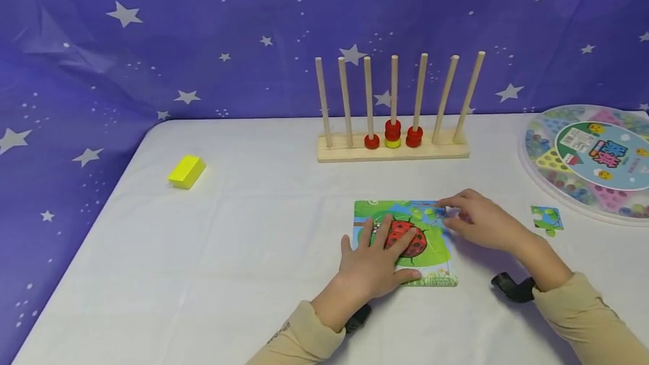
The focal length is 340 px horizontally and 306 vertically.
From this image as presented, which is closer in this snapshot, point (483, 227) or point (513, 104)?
point (483, 227)

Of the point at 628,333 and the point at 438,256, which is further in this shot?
the point at 438,256

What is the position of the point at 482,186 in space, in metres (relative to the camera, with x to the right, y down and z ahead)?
(0.268, 0.009, 0.552)

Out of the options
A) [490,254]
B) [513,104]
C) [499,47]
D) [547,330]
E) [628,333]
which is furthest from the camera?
[513,104]

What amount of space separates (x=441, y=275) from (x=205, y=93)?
0.565 metres

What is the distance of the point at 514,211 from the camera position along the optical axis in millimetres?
518

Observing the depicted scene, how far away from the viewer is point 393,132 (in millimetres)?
578

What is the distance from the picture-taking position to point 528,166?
55.3 cm

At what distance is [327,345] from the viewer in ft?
1.234

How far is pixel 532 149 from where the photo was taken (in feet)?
1.878

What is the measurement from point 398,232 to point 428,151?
0.187 m

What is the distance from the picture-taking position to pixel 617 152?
0.538m

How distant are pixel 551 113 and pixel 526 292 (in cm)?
42.7

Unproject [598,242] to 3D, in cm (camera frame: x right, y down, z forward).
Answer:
(39.7, 9.8, 46.4)

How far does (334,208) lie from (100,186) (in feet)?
1.412

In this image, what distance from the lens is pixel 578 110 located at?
2.018 feet

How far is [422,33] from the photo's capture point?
515 millimetres

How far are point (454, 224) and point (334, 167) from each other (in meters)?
0.236

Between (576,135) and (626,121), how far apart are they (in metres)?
0.124

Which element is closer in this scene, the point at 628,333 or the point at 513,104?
the point at 628,333

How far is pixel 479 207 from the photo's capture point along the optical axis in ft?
1.395

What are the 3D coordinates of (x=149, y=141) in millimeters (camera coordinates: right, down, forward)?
(-343, -92, 709)

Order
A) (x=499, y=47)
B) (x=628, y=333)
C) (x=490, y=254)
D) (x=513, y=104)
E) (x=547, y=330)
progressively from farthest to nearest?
(x=513, y=104)
(x=499, y=47)
(x=490, y=254)
(x=547, y=330)
(x=628, y=333)
